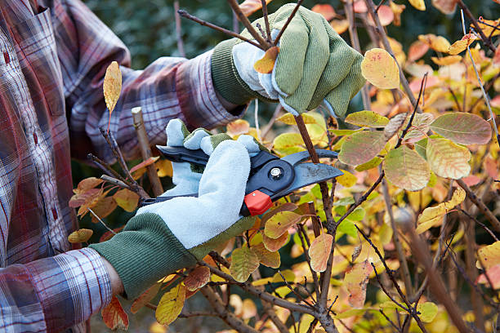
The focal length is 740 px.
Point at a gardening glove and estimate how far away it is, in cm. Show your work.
Position in the image: (185, 215)
Endpoints: (124, 290), (250, 136)
Size in pixels = √((250 − 124)² + (290 − 136)²) = 199 px
Real size ≈ 19.4 cm
Depth = focal length × real size ÷ size in pixels = 740 × 19.4 ÷ 199 = 72.1 cm
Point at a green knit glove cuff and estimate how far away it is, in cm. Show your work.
Position in the image: (144, 253)
Endpoints: (89, 246), (184, 247)
Size in pixels = √((184 − 89)² + (247 − 246)²) = 95 px
Real size ≈ 9.2 cm
Depth = focal length × real size ÷ size in pixels = 740 × 9.2 ÷ 95 = 71.7 cm
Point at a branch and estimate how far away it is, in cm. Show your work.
Position in the image: (146, 150)
Endpoints: (134, 108), (158, 195)
Size in pixels = √((158 − 134)² + (195 − 108)²) = 90 px
Real size ≈ 10.8 cm
Depth = focal length × real size ÷ size in pixels = 740 × 10.8 ÷ 90 = 88.8 cm
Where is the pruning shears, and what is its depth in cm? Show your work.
Position in the image: (261, 175)
Endpoints: (145, 199), (340, 175)
Size in pixels = √((340 − 145)² + (199 − 175)²) = 196 px
Real size ≈ 19.8 cm
Depth = focal length × real size ÷ size in pixels = 740 × 19.8 ÷ 196 = 74.8 cm
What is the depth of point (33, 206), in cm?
81.4
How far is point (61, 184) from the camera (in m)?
0.885
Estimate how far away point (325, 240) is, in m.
0.719
